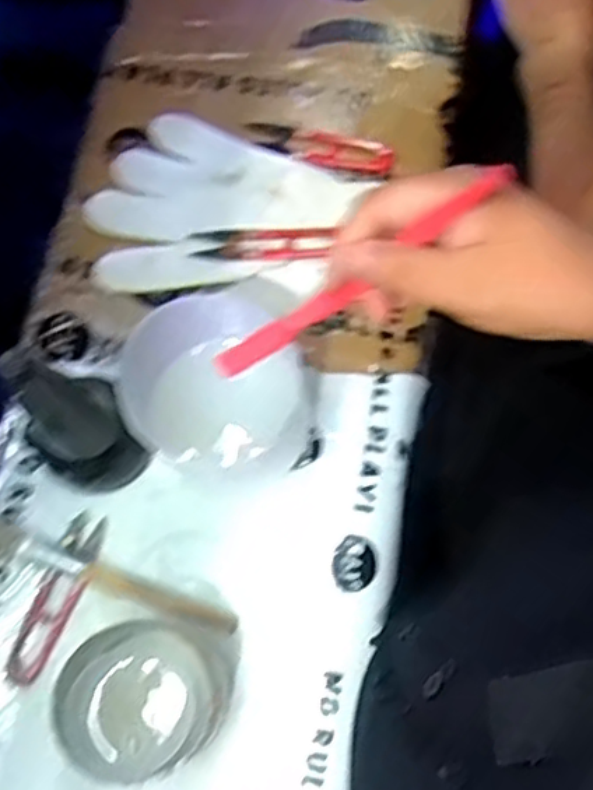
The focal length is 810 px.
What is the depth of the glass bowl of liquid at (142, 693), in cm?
44.2
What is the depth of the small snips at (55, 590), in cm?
47.3
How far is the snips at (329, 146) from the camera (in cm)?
55.6
